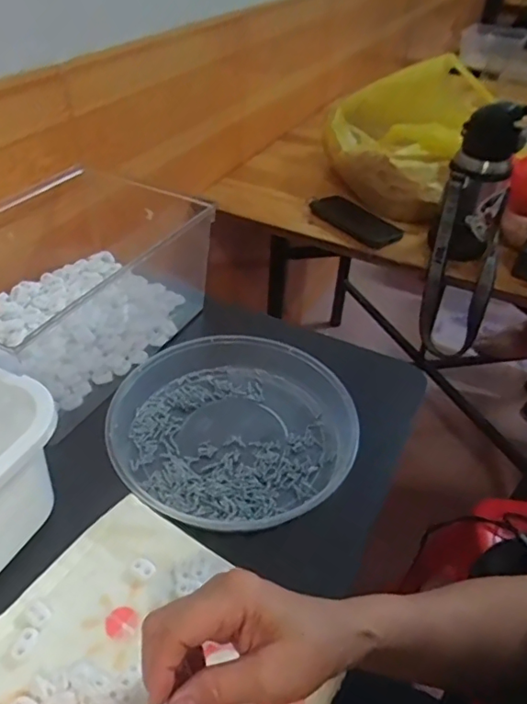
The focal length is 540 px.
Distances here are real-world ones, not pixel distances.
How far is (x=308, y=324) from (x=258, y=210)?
109.3cm

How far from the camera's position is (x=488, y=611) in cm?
38.2

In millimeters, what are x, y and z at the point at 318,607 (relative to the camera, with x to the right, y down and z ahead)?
(34, 157, 329)

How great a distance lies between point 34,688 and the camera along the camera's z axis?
0.359 m

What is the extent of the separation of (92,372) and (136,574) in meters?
0.242

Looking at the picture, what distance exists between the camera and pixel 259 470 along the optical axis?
1.660 ft

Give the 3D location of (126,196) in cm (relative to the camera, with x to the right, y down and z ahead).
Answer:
(-21.8, -24.7, 85.0)

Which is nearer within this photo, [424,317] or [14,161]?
[14,161]

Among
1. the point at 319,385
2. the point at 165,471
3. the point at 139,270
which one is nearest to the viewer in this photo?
the point at 165,471

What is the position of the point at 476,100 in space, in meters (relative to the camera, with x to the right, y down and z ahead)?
(0.493, -0.582, 1.241)

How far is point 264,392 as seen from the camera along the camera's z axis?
0.592 metres

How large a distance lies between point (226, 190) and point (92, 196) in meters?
0.338

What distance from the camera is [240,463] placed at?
1.677 feet

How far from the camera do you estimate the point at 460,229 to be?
2.703 ft

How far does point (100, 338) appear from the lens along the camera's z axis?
2.027 ft

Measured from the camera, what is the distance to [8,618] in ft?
1.318

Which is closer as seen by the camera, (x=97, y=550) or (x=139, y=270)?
(x=97, y=550)

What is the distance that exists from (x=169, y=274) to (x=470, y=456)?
125.7 centimetres

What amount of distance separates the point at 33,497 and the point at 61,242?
391 mm

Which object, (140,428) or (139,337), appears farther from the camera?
(139,337)

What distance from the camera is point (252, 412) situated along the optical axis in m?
0.566

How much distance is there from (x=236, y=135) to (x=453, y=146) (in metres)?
0.451

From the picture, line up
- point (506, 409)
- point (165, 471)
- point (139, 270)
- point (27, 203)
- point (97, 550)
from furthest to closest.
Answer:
point (506, 409)
point (139, 270)
point (27, 203)
point (165, 471)
point (97, 550)
